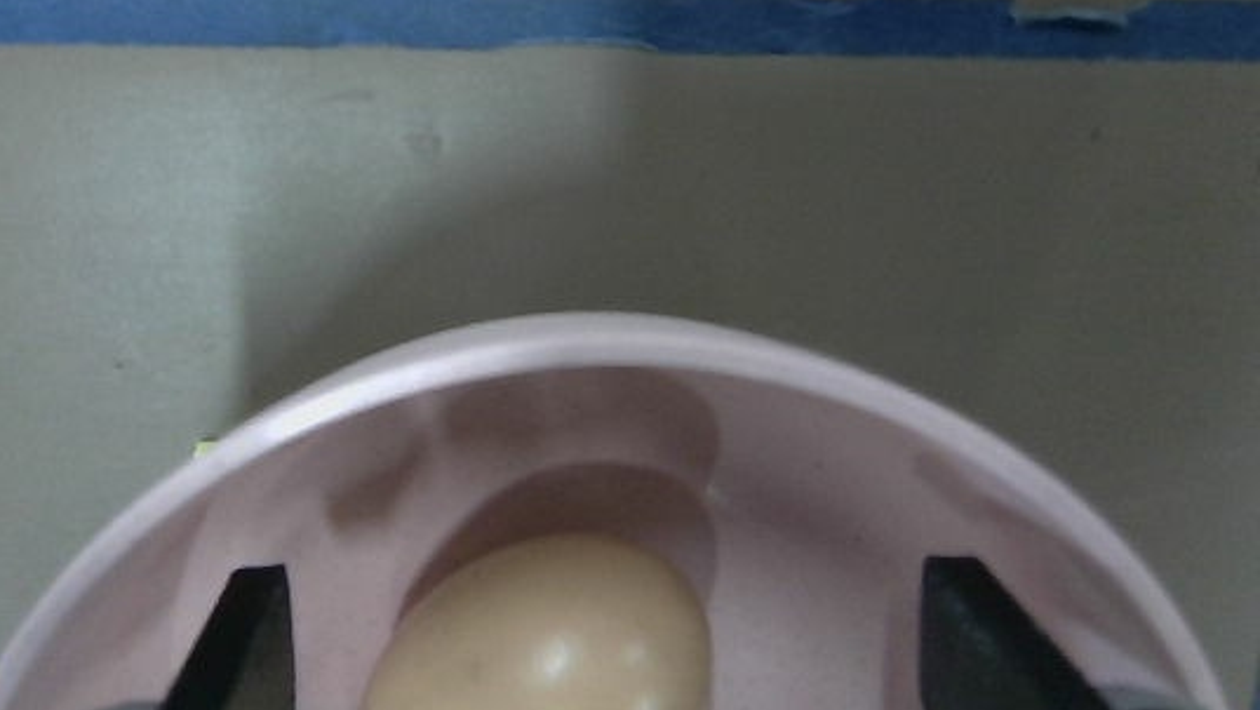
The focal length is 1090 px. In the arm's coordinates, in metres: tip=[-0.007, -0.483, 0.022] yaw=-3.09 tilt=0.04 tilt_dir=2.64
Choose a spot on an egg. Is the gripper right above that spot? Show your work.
Egg: at (544, 664)
Going straight down, the gripper lands at: (598, 597)
Offset right in the image ~ -0.009 m
Offset up in the image ~ -0.002 m
Image right, in the arm's axes = (cos(yaw), sin(yaw)) = (cos(-3.09), sin(-3.09)) = (-0.999, -0.052)
Image up, in the arm's axes = (-sin(yaw), cos(yaw)) = (0.052, -0.999)
Move = offset right * image right + offset up * image up = -0.009 * (-0.999, -0.052) + (-0.002) * (0.052, -0.999) = (0.009, 0.002) m
New position = tip + move = (-0.007, -0.483) + (0.009, 0.002) = (0.002, -0.481) m
Distance to move = sqrt(0.009**2 + 0.002**2) = 0.009 m
Lined up (within 0.02 m)? 0.009 < 0.02, so yes
